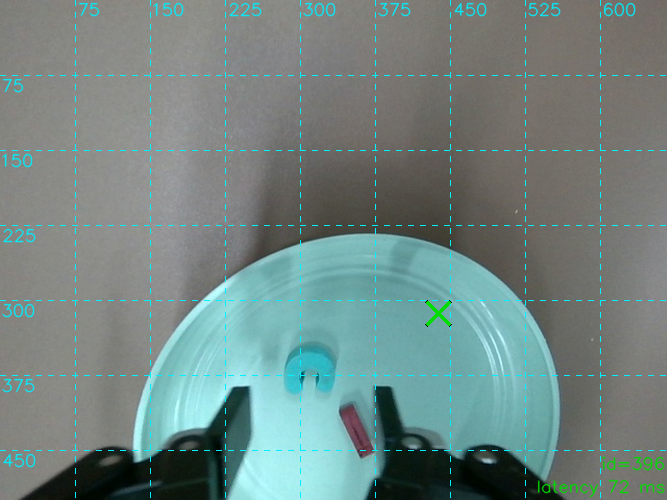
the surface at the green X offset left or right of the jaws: Right by 6 centimeters
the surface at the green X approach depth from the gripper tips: 3 centimeters
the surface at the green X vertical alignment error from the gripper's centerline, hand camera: Up by 3 centimeters
